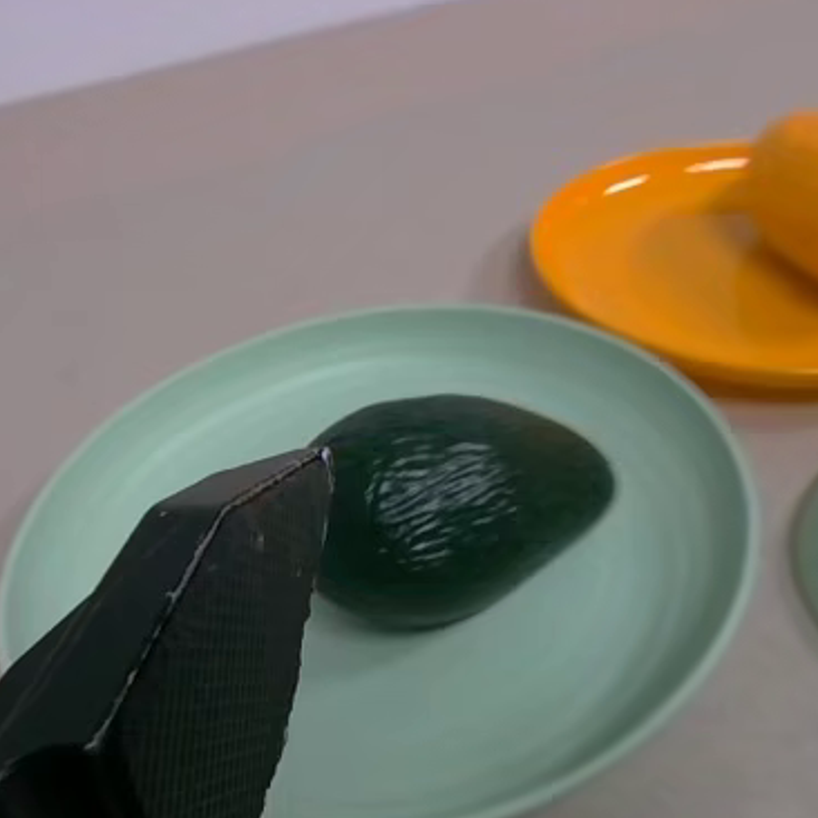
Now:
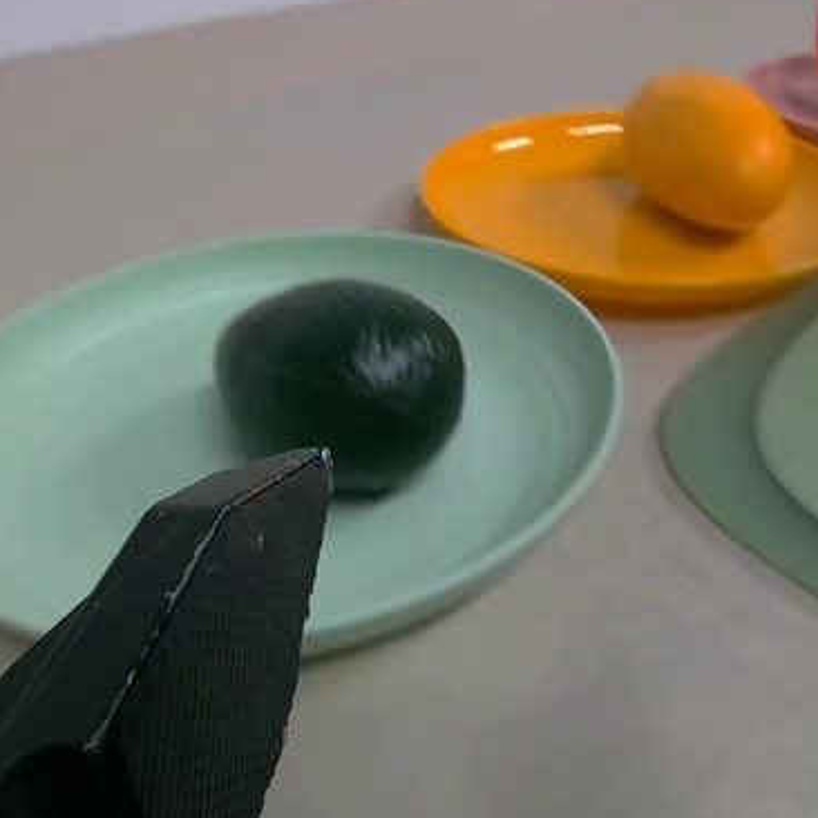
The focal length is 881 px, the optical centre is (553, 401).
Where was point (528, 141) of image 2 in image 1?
[642, 181]
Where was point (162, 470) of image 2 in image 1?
hidden
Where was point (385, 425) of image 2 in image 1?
[500, 565]
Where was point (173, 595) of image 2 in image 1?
on the gripper
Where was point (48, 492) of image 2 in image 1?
hidden
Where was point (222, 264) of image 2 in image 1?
[325, 343]
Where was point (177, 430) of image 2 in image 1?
hidden
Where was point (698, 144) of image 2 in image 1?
out of view
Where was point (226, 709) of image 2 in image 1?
on the gripper
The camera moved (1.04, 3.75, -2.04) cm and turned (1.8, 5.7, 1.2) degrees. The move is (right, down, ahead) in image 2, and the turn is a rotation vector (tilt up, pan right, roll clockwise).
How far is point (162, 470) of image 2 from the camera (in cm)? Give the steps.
In image 1: hidden, so can't triangulate
Estimated depth ≈ 23.9 cm
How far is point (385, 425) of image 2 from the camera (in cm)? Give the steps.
In image 1: (500, 565)
Lens distortion: small
With the camera's turn undone = (500, 565) rotated by (-1.8, -5.7, -1.2) degrees = (414, 598)
Disparity in y = 598 − 425 = 173 px
Pixels from centre = 598 − 401 = 197 px
Depth = (focal length × move down − pixels from centre × move ahead) / disparity = (881 × 3.75 − 197 × (-2.04)) / 173 = (3303.75 − (-401.88)) / 173 = 3705.63 / 173 = 21.4 cm
